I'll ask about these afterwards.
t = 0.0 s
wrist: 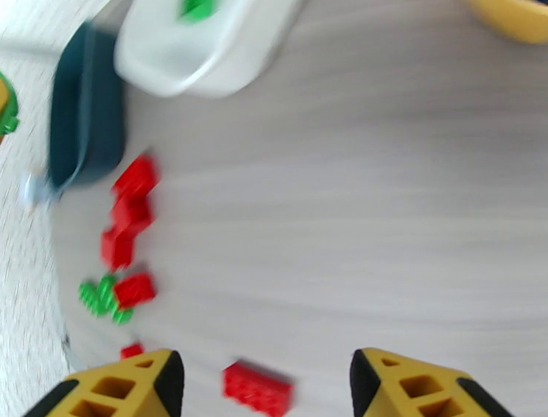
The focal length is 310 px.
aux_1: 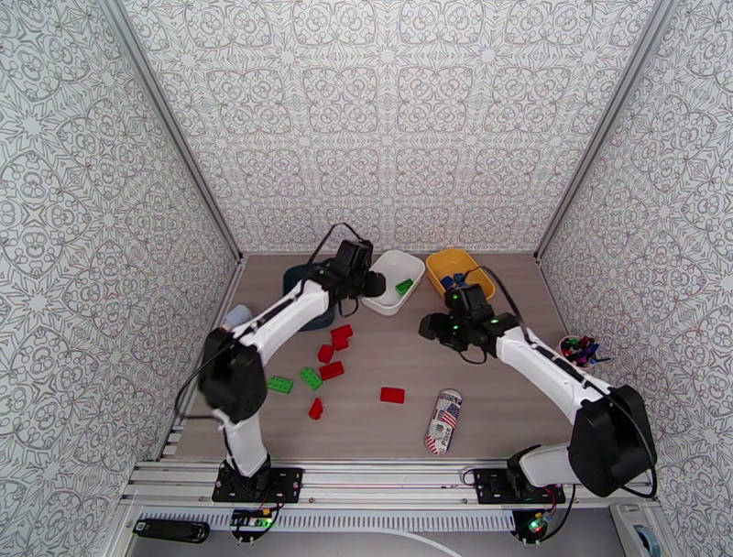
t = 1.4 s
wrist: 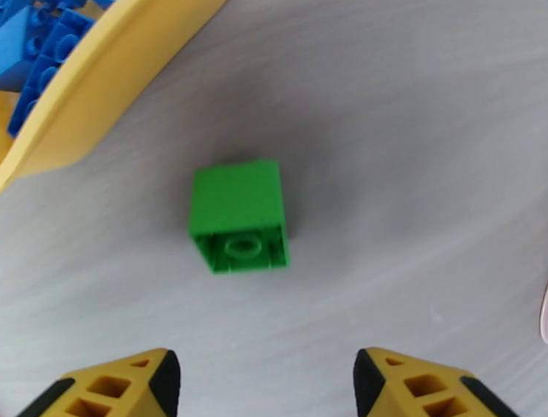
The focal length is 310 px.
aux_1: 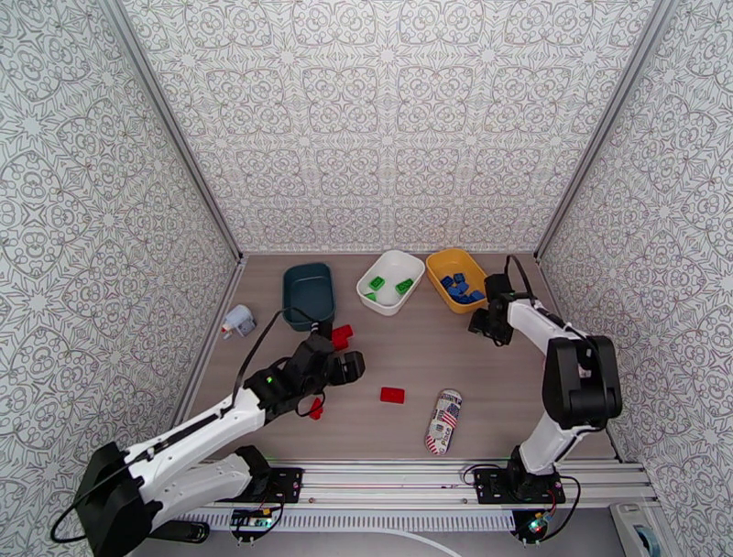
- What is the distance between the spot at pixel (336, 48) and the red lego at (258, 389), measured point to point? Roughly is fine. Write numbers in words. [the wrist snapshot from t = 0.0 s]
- twenty-eight centimetres
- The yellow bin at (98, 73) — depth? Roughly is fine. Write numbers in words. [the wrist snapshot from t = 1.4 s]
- seven centimetres
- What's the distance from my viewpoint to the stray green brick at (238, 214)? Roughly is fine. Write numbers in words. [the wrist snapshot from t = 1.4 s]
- ten centimetres
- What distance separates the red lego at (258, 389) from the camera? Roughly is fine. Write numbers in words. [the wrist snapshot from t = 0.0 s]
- twenty-three centimetres
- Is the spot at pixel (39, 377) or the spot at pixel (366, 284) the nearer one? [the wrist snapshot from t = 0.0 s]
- the spot at pixel (366, 284)
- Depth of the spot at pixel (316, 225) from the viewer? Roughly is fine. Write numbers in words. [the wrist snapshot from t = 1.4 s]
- thirteen centimetres
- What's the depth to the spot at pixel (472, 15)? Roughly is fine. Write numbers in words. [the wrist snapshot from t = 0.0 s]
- fourteen centimetres
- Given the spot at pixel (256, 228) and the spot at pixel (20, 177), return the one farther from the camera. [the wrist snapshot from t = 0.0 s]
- the spot at pixel (20, 177)
